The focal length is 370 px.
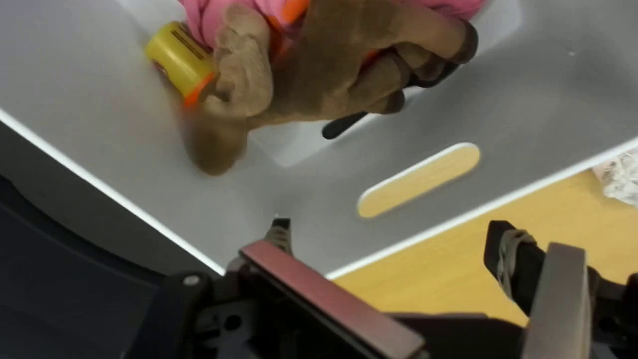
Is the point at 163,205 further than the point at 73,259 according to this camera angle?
No

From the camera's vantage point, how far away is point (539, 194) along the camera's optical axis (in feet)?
1.399

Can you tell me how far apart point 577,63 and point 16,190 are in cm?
70.3

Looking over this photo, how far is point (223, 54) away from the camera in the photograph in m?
0.240

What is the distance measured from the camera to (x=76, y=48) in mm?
246

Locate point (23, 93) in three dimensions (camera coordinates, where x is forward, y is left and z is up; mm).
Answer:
(201, 163, 48)

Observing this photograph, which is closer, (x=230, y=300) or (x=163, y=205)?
(x=230, y=300)

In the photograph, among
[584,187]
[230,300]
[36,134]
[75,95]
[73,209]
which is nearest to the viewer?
[230,300]

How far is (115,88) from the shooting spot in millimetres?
260

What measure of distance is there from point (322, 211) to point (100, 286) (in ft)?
1.622

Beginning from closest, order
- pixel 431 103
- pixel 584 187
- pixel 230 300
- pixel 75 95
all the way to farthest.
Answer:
1. pixel 230 300
2. pixel 75 95
3. pixel 431 103
4. pixel 584 187

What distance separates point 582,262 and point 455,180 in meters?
0.148

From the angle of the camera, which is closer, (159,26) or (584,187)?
(159,26)

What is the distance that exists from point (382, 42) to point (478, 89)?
102 mm

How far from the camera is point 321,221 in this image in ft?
1.030

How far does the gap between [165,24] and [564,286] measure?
32.6cm

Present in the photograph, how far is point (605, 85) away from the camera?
8.56 inches

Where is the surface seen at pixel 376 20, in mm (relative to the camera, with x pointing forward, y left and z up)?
(236, -36, 104)

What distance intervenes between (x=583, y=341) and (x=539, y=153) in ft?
0.573

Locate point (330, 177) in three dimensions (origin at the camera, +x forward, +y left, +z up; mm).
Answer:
(349, -10, 4)

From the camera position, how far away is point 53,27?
0.782 feet

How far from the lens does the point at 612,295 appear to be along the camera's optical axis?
0.112 m

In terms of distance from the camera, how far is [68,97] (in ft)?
0.738
